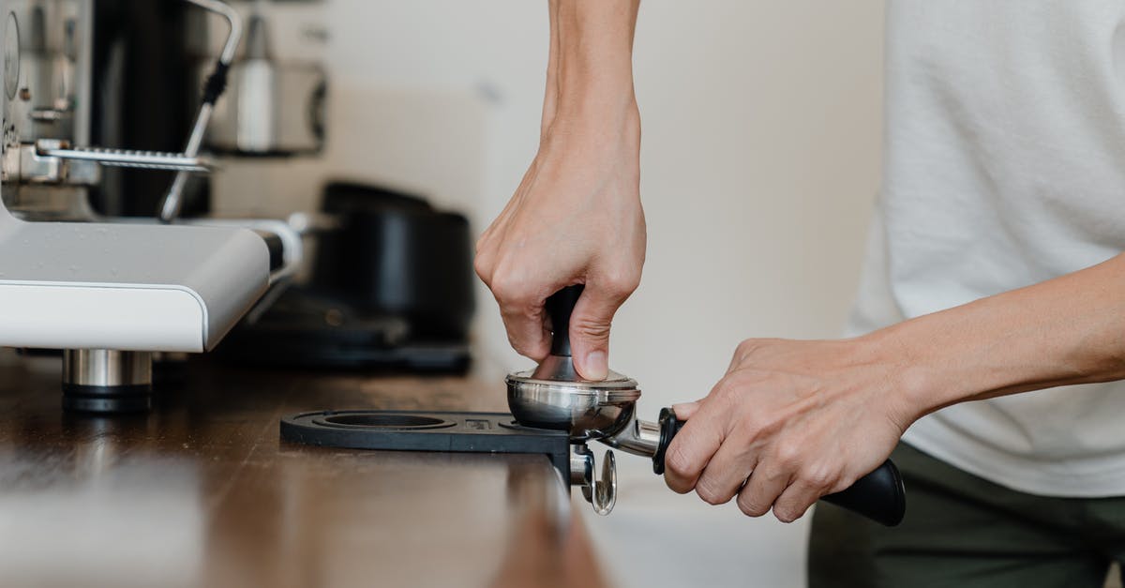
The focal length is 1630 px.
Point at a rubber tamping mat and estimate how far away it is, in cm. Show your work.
Position in the image: (427, 432)
Edge pixels: (281, 424), (569, 442)
Apparent size = √((569 - 281)² + (442 - 424)²) = 289 px
True size ≈ 15.0 cm
Depth = focal length × true size / apparent size = 1630 × 15.0 / 289 = 84.6 cm
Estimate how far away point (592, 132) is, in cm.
95.1
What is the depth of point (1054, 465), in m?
1.149
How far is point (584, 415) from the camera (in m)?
0.856
